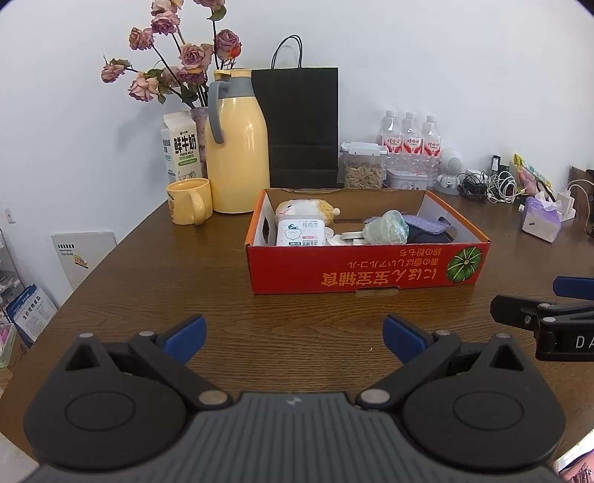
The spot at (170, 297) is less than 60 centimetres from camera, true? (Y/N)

Y

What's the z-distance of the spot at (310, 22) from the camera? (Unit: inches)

22.8 inches

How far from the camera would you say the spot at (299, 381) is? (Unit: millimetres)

235 millimetres

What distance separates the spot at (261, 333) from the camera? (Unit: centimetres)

28.8 centimetres

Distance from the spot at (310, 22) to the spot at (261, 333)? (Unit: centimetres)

77.7 centimetres

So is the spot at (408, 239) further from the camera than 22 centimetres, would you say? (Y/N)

Y

